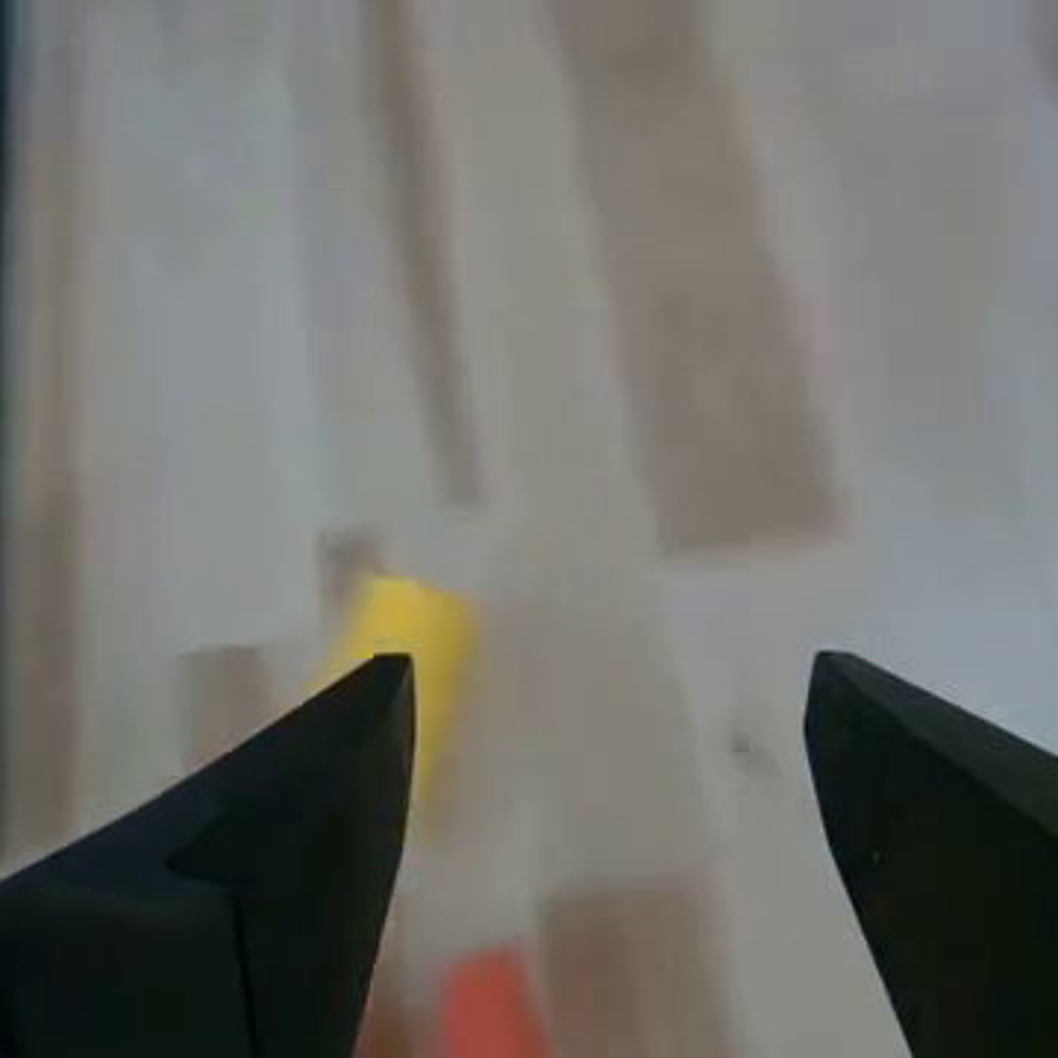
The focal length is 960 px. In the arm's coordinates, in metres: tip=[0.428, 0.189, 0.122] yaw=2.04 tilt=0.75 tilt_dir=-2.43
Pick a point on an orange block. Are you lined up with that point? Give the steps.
Orange block: at (492, 1018)
Going straight down, the gripper lands at: (690, 796)
Gap right in the image: about -0.040 m
Gap up in the image: about -0.044 m
Image right, in the arm's axes = (cos(yaw), sin(yaw)) = (cos(2.04), sin(2.04)) = (-0.452, 0.892)
Image up, in the arm's axes = (-sin(yaw), cos(yaw)) = (-0.892, -0.452)
Move = gap right * image right + gap up * image up = -0.040 * (-0.452, 0.892) + (-0.044) * (-0.892, -0.452) = (0.057, -0.016) m
Target = tip + move = (0.428, 0.189) + (0.057, -0.016) = (0.485, 0.173) m
Length of the move = sqrt(0.057^2 + (-0.016)^2) = 0.059 m
Lined up (within 0.02 m)? 0.059 >= 0.02, so no
